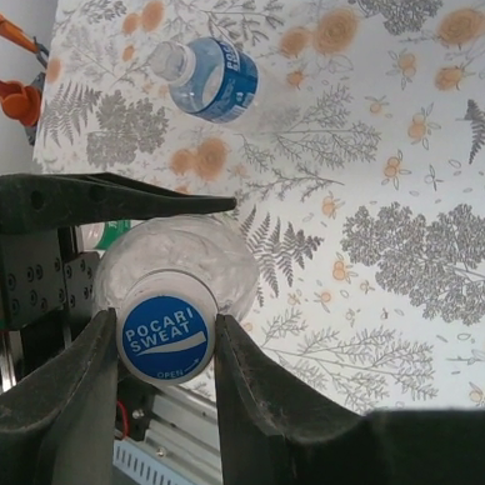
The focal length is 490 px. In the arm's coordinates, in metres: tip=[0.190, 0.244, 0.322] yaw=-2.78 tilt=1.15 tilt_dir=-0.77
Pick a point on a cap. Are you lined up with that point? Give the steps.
Cap: pixel (168, 311)
Where the gripper would land if it went straight down: (451, 315)
Offset right in the picture: about 0.011 m, ignoring height (the point only appears left of the landing spot because of the viewpoint)
Offset up in the picture: about 0.003 m
Picture right, in the arm's axes = (cos(yaw), sin(yaw)) = (cos(-2.78), sin(-2.78)) = (-0.935, -0.354)
Picture up, in the arm's axes = (-sin(yaw), cos(yaw)) = (0.354, -0.935)
Move = offset right * picture right + offset up * picture up = 0.011 * (-0.935, -0.354) + 0.003 * (0.354, -0.935) = (-0.009, -0.007) m
New position = tip + move = (0.190, 0.244) + (-0.009, -0.007) = (0.181, 0.237) m
Distance to move = sqrt((-0.009)^2 + (-0.007)^2) = 0.011 m
Lined up (within 0.02 m)? 0.011 < 0.02, so yes
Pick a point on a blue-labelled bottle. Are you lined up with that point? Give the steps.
Blue-labelled bottle: pixel (218, 85)
Where the gripper would land if it went straight down: (451, 315)
Offset right in the picture: about -0.131 m
Offset up in the picture: about 0.182 m
Picture right, in the arm's axes = (cos(yaw), sin(yaw)) = (cos(-2.78), sin(-2.78)) = (-0.935, -0.354)
Picture up, in the arm's axes = (-sin(yaw), cos(yaw)) = (0.354, -0.935)
Move = offset right * picture right + offset up * picture up = -0.131 * (-0.935, -0.354) + 0.182 * (0.354, -0.935) = (0.187, -0.124) m
New position = tip + move = (0.190, 0.244) + (0.187, -0.124) = (0.377, 0.120) m
Distance to move = sqrt(0.187^2 + (-0.124)^2) = 0.224 m
Lined up (within 0.02 m)? 0.224 >= 0.02, so no
